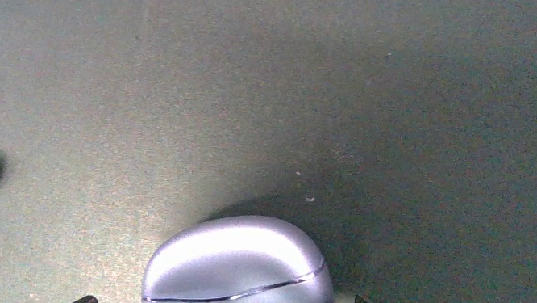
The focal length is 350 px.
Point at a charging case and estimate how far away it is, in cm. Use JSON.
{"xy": [241, 264], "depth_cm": 10.3}
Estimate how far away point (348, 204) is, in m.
0.12
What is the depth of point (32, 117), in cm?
17.1
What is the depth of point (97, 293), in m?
0.15
